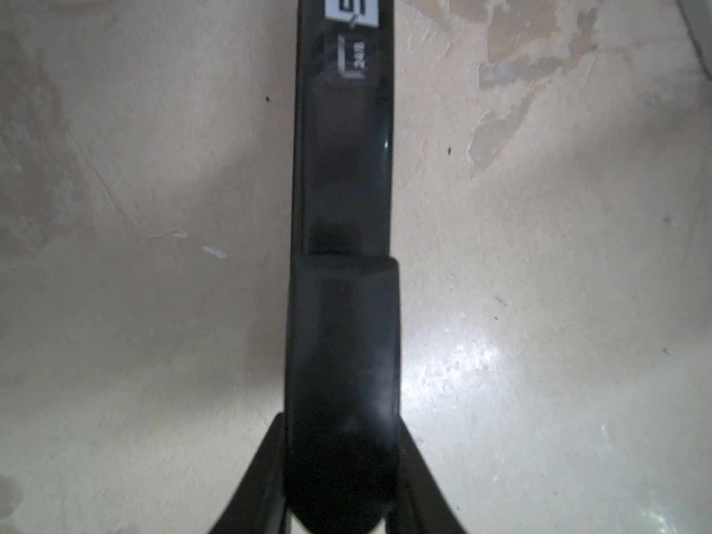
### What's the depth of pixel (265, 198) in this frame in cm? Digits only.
11.2

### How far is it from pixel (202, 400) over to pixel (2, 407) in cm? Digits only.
7.8

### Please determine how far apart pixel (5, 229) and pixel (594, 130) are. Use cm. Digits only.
23.1

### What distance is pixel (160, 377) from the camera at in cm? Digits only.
11.6

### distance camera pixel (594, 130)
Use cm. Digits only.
12.6

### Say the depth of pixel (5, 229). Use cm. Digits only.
10.2

